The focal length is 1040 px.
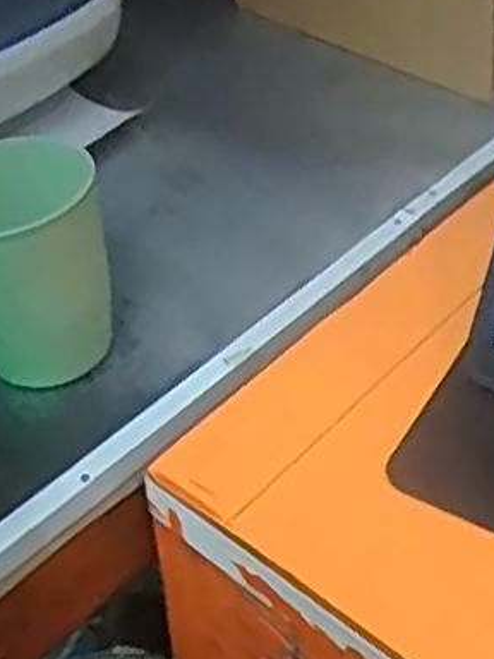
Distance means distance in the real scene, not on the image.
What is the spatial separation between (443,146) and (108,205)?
218 millimetres

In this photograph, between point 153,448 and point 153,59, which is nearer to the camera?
point 153,448

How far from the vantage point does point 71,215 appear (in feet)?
1.424

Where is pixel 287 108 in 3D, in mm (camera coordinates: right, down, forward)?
(25, -139, 654)

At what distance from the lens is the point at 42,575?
437mm

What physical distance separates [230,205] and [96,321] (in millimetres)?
161

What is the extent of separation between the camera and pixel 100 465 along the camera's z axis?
0.441 meters

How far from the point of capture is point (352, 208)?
63.0 cm

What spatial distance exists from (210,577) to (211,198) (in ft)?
0.814

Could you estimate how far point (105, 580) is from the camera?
0.469 m

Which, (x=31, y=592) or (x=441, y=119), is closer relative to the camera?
(x=31, y=592)

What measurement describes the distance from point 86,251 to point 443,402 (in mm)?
167

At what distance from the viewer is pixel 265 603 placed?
16.22 inches

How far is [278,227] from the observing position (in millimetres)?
614

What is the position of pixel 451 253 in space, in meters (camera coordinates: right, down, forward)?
(0.103, -0.039, 0.526)

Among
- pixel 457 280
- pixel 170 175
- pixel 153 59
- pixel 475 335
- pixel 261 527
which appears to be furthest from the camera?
pixel 153 59

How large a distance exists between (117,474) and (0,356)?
0.083 m

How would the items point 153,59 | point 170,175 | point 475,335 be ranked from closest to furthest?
point 475,335 < point 170,175 < point 153,59

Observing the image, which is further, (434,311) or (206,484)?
(434,311)

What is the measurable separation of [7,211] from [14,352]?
0.225 feet

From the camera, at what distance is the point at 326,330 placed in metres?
0.490

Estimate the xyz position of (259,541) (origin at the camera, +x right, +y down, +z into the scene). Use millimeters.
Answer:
(5, 81, 407)

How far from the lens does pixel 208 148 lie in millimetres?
631
